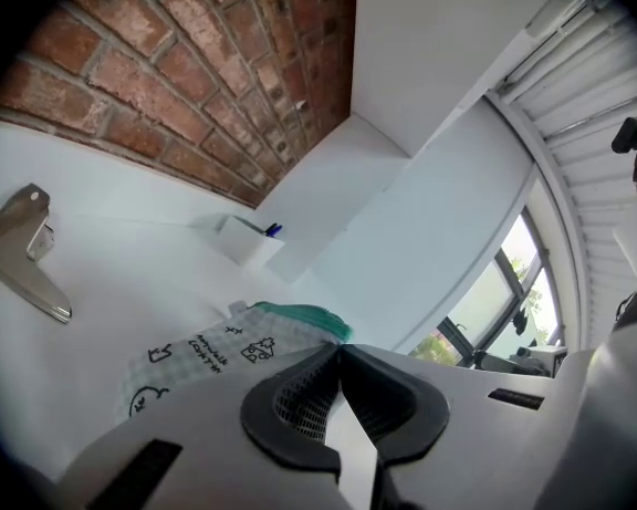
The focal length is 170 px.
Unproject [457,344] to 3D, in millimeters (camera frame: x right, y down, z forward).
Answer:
(1282, 835, 1130)

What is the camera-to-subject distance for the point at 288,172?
0.625 m

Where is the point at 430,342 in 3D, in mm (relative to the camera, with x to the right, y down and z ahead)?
(1011, 796, 1210)

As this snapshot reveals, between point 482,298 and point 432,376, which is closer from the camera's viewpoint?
point 432,376

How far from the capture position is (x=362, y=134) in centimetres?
42.0

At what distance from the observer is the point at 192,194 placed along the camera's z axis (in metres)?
0.260

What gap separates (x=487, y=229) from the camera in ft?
2.570

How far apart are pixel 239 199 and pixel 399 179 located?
29.48 inches

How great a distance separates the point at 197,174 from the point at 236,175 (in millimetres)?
121

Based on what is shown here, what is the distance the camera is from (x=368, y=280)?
2.722ft

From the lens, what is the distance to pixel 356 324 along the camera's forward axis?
0.638 meters

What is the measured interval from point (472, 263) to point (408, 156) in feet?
2.946

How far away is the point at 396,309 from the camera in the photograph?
856 mm

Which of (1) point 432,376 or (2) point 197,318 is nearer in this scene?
(1) point 432,376

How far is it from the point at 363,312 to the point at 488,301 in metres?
1.424

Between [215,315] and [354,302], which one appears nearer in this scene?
[215,315]

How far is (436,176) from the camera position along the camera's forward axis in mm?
761

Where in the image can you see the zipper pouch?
(216, 353)
